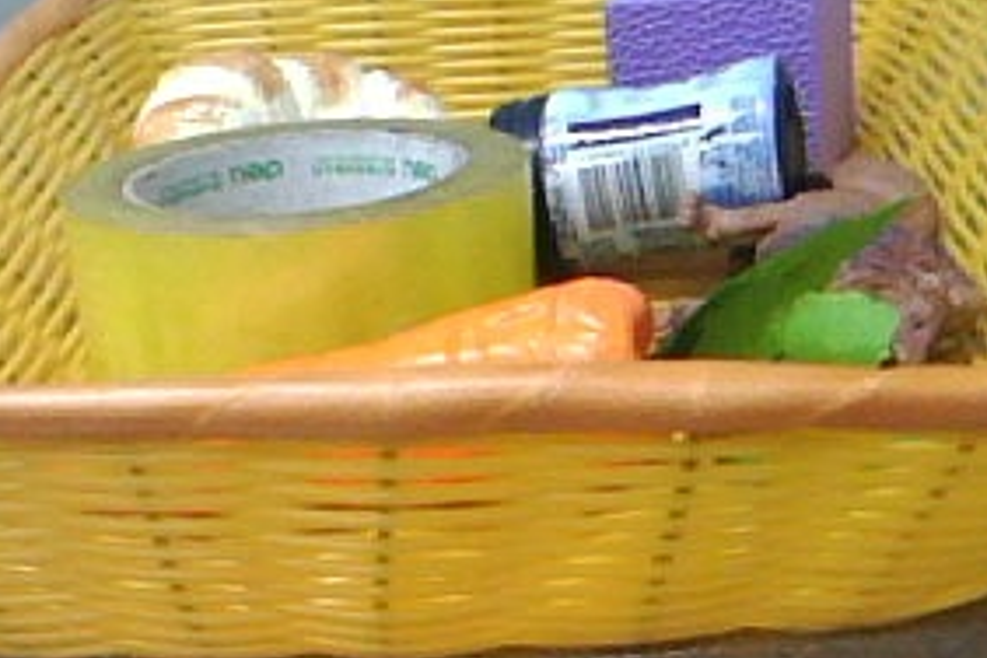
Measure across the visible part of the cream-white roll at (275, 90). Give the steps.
Physical span ~ 7.7 cm
Endpoints: (145, 103), (396, 78)
Span in pixels = sqrt((396 - 145)**2 + (103 - 78)**2) = 252 px
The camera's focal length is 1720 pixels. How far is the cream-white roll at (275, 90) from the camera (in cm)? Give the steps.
Depth = focal length * physical span / span in pixels = 1720 * 7.7 / 252 = 52.6 cm
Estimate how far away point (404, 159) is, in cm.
43.6
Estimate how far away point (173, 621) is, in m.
0.30
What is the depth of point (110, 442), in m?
0.26
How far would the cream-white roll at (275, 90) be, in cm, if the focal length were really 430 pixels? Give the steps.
Depth = focal length * physical span / span in pixels = 430 * 7.7 / 252 = 13.1 cm
